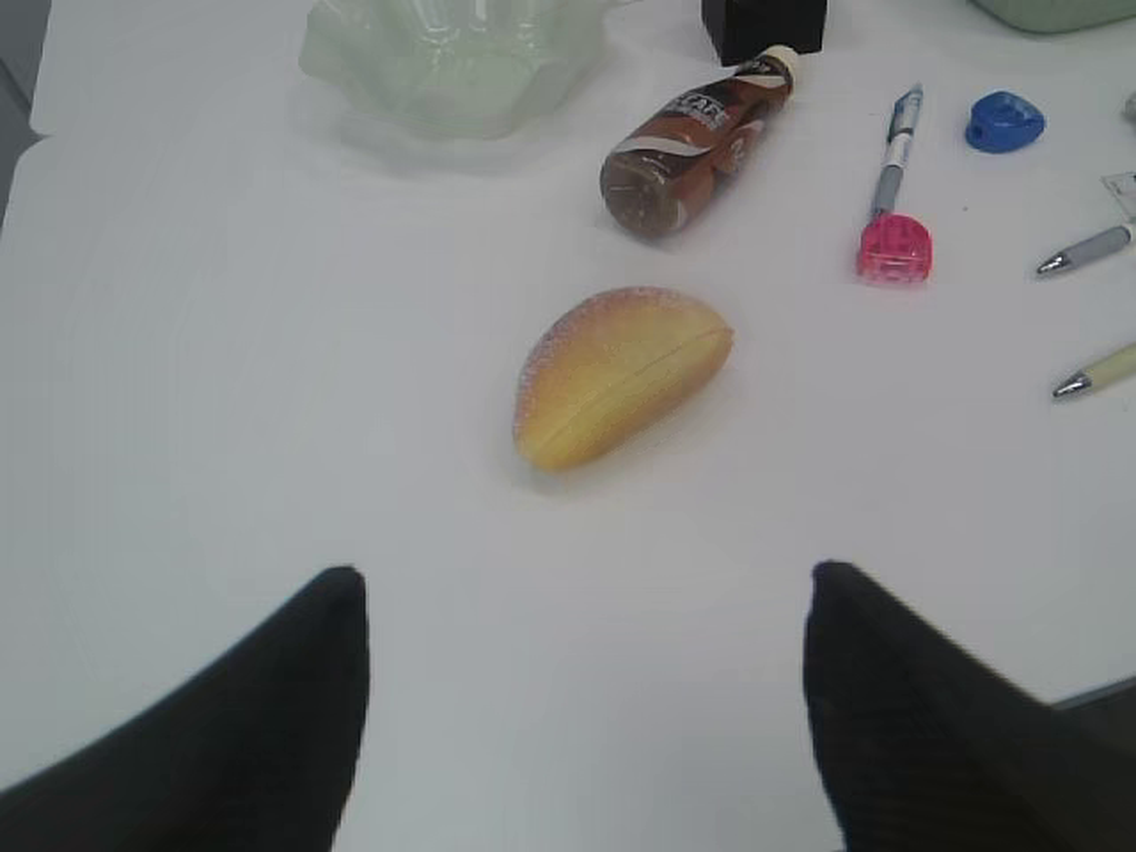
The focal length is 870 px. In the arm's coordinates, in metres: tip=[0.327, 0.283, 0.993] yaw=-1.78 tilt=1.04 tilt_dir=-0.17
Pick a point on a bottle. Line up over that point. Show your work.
Bottle: pixel (661, 176)
Going straight down, the gripper lands: below the picture
Gap right in the picture ≈ 0.033 m
Gap up in the picture ≈ 0.338 m
Picture right, in the arm's axes = (cos(yaw), sin(yaw)) = (cos(-1.78), sin(-1.78)) = (-0.208, -0.978)
Picture up, in the arm's axes = (-sin(yaw), cos(yaw)) = (0.978, -0.208)
Move = gap right × picture right + gap up × picture up = 0.033 × (-0.208, -0.978) + 0.338 × (0.978, -0.208) = (0.324, -0.103) m
Target = tip + move = (0.327, 0.283) + (0.324, -0.103) = (0.651, 0.180) m
Length of the move = √(0.324² + (-0.103)²) = 0.340 m
Already lined up (within 0.02 m)? 0.340 ≥ 0.02, so no
